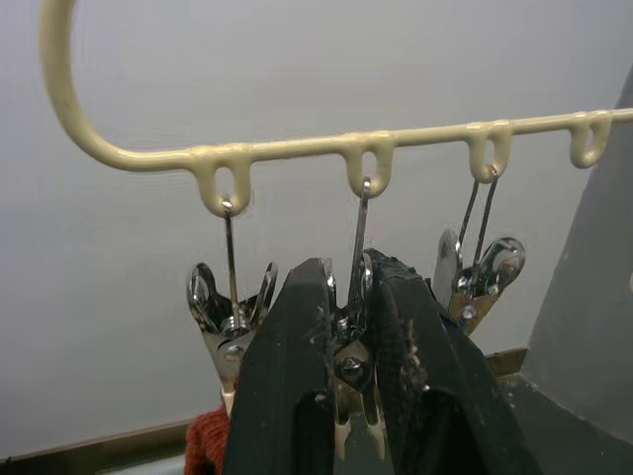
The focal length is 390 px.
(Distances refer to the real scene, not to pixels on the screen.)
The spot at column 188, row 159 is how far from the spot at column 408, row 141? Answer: ~2.7 inches.
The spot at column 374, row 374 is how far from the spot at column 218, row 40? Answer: ~26.1 inches.
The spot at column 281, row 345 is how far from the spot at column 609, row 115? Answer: ~6.2 inches.
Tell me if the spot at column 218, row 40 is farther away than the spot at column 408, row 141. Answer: Yep.
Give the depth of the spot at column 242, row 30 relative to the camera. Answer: ~24.8 inches.
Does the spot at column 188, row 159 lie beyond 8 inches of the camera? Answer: Nope.
